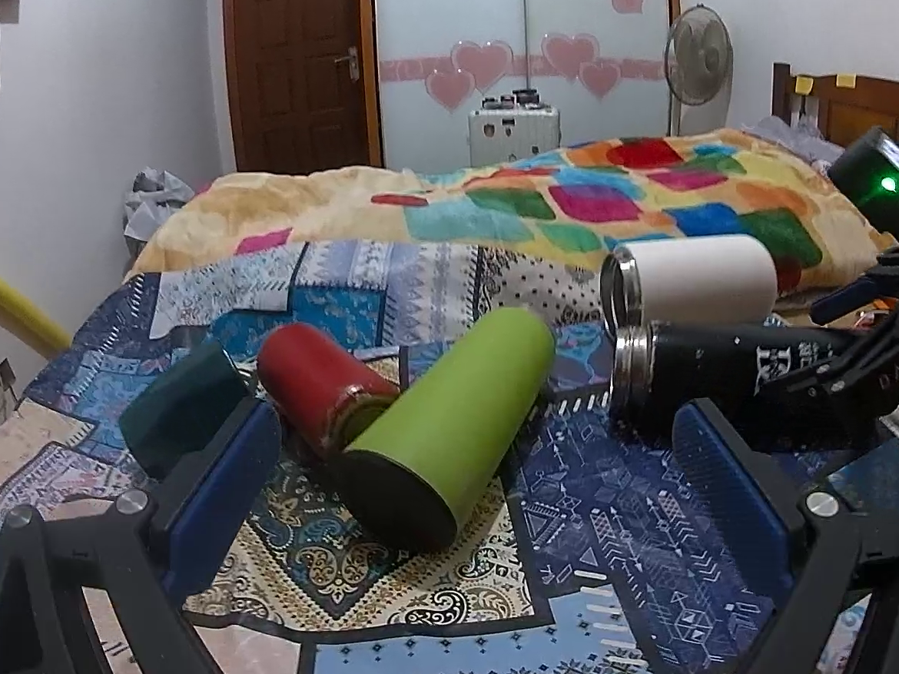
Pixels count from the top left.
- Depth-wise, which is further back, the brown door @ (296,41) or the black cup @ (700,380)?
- The brown door, by depth.
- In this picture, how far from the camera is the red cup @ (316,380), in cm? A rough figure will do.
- Maybe 25 centimeters.
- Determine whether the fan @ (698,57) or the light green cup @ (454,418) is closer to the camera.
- The light green cup is closer.
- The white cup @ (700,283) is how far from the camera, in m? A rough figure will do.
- It's roughly 0.33 meters from the lens.
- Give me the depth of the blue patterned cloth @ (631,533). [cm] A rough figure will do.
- Looks like 20 centimeters.
